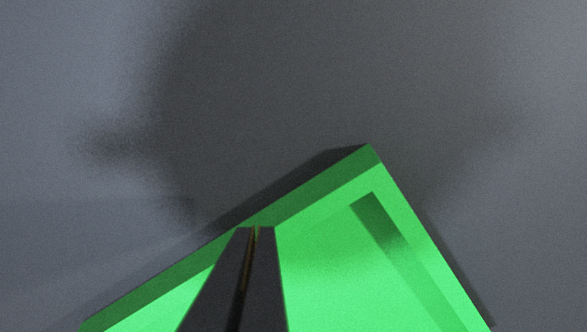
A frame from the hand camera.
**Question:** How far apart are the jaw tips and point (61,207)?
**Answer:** 58 mm

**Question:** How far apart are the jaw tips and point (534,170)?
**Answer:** 83 mm

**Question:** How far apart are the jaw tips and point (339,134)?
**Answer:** 36 mm

